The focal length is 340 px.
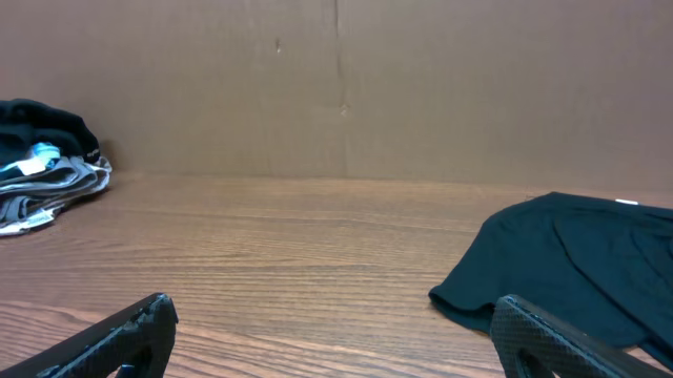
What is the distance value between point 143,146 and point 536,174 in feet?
2.470

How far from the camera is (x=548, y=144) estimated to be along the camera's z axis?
21.64 inches

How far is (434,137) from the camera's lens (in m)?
0.581

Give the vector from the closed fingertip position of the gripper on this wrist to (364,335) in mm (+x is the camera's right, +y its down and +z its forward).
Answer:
(29, 103, 222)

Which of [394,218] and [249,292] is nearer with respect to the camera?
[249,292]

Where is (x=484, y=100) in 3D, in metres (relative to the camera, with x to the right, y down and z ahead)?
(0.240, -0.139, 0.540)

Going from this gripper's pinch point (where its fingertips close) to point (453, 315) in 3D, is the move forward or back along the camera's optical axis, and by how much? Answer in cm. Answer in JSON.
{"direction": "forward", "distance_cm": 23.6}

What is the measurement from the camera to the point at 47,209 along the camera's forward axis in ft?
1.798

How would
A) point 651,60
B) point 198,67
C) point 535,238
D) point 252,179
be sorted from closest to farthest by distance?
1. point 535,238
2. point 651,60
3. point 198,67
4. point 252,179

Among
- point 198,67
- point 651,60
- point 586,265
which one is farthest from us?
point 198,67

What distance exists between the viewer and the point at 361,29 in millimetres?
526

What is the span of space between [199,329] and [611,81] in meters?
0.634

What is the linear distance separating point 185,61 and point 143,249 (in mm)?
333

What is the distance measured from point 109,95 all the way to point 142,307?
0.726m

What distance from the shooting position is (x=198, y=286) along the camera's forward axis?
39.0 cm

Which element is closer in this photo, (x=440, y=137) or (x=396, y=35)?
(x=396, y=35)

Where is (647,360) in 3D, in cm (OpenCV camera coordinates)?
(25.6, 14.2, 27.7)

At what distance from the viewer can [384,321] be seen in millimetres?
330

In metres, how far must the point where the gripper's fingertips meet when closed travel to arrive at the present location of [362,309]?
0.268

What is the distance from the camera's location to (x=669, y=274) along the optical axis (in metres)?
0.356

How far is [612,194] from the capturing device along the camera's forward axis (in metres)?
0.540

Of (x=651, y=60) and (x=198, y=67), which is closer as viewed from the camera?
(x=651, y=60)

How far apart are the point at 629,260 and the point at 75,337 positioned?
0.502 m

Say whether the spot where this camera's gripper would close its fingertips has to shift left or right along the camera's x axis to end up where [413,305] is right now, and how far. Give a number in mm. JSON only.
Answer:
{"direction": "right", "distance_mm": 82}

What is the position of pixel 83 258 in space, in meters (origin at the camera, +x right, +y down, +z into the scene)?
(-0.333, 0.095, 0.450)

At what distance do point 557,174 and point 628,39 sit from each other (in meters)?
0.212

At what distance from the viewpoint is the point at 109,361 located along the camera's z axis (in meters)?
0.068
